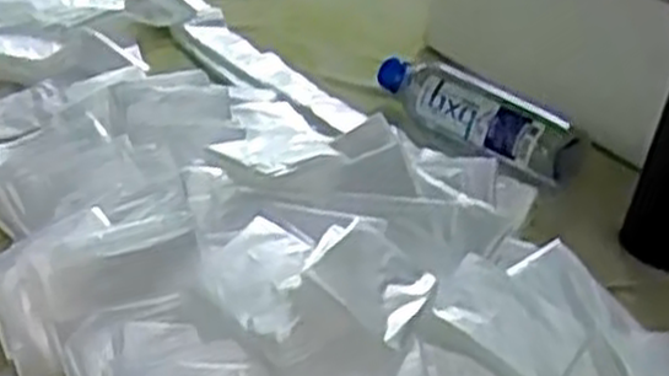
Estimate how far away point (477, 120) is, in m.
0.833
